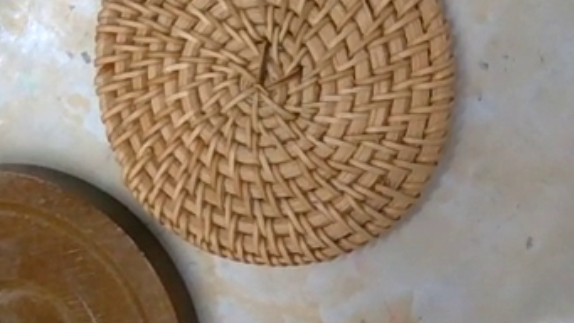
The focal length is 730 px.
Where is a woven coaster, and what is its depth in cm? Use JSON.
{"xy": [275, 84], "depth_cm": 18.8}
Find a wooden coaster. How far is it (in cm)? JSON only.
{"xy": [22, 295], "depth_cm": 21.9}
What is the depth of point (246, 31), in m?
0.19
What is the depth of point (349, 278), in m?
0.21
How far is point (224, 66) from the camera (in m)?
0.19
